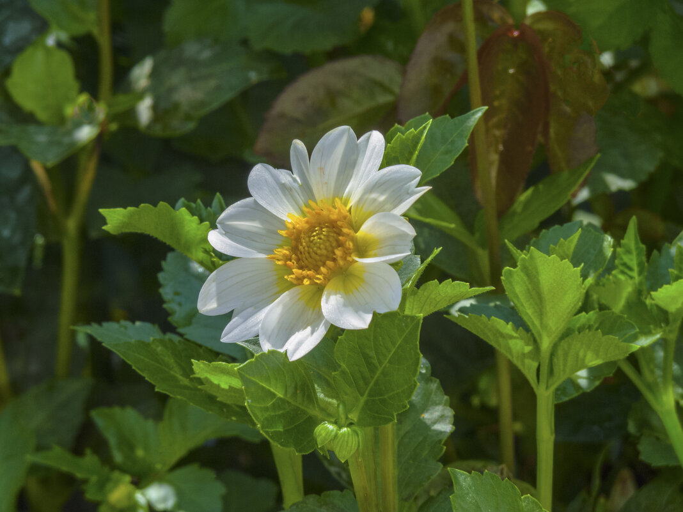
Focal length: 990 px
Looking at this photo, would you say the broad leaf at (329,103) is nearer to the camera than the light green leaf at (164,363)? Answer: Nope
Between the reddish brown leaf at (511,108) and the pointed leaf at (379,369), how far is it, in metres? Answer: The estimated distance from the reddish brown leaf at (511,108) to the pointed leaf at (379,369) is 0.146 metres.
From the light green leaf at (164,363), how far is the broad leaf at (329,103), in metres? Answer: The 3D distance between the light green leaf at (164,363) and the broad leaf at (329,103) comes to 0.156 metres.
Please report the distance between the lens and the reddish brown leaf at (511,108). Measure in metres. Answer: The depth at the reddish brown leaf at (511,108) is 0.391 metres.
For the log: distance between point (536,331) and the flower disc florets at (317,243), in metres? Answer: distance from point (536,331) to the flower disc florets at (317,243) is roughly 0.078 metres
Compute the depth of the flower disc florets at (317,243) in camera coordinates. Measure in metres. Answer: In camera coordinates, the flower disc florets at (317,243) have a depth of 0.301 metres.
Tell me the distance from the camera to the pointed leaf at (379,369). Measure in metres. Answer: The pointed leaf at (379,369) sits 0.292 metres from the camera.
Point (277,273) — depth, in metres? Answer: The camera's distance to point (277,273) comes out to 0.314 metres.
